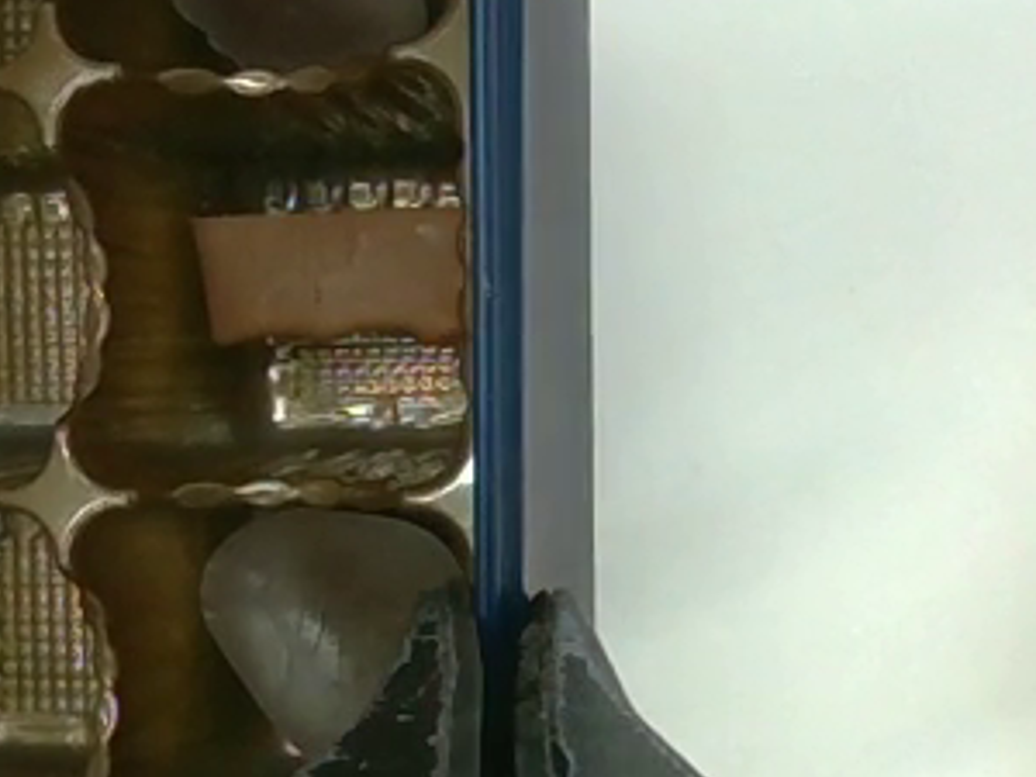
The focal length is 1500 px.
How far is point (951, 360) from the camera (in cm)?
34.2
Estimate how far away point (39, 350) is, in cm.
19.8
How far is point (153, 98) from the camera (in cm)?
16.3
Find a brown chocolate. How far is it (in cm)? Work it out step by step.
Location: (360, 271)
Edge pixels: (329, 217), (331, 338)
Span in pixels = √((331 - 329)² + (338 - 217)²) = 121 px
Actual span ≈ 1.4 cm
Depth = focal length × actual span / span in pixels = 1500 × 1.4 / 121 = 17.4 cm
